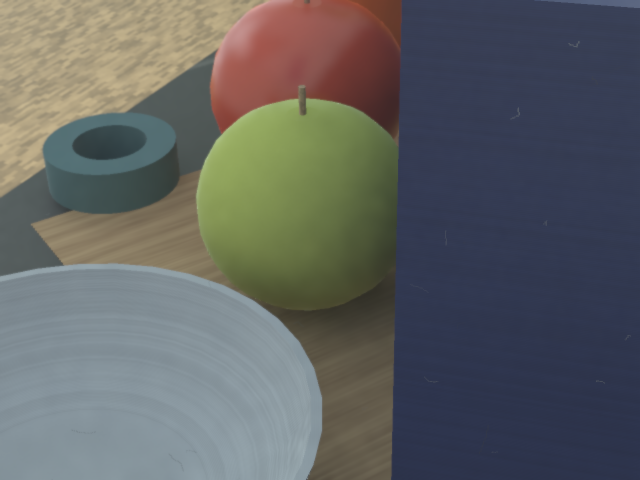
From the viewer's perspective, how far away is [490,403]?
0.804 feet

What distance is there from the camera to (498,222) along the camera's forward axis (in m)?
0.219

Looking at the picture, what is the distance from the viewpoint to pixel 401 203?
0.223 metres

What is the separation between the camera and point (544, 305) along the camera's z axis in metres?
0.227

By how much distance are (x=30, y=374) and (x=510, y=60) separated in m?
0.215

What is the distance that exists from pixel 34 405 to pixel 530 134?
20.8 cm

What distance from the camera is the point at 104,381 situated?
14.00 inches

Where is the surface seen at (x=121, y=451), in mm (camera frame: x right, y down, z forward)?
(-61, 65, 335)

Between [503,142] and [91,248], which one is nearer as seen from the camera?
[503,142]

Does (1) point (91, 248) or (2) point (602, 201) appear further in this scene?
(1) point (91, 248)

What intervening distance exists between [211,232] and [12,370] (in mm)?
79

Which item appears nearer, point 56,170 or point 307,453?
point 307,453

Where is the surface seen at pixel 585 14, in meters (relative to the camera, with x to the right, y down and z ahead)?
(0.047, -0.040, 0.192)

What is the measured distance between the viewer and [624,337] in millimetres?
226

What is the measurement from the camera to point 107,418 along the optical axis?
1.140 feet

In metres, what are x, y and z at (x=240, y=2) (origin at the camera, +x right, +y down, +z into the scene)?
(-0.238, -0.710, 3.265)

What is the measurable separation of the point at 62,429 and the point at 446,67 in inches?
7.76

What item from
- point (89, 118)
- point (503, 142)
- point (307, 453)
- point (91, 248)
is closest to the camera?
point (503, 142)

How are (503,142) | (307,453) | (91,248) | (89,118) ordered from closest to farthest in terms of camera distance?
1. (503,142)
2. (307,453)
3. (91,248)
4. (89,118)

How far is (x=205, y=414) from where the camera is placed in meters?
0.341

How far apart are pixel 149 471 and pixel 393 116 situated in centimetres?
18.8

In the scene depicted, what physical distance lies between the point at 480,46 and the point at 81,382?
20.6 centimetres

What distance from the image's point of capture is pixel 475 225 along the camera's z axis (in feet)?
0.725
